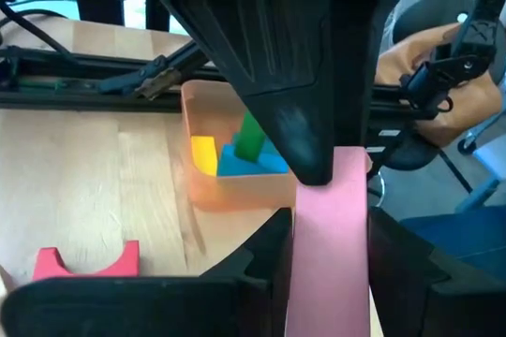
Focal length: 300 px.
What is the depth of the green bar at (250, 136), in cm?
31.2
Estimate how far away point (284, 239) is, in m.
0.081
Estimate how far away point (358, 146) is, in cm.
11.0
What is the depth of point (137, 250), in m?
0.223
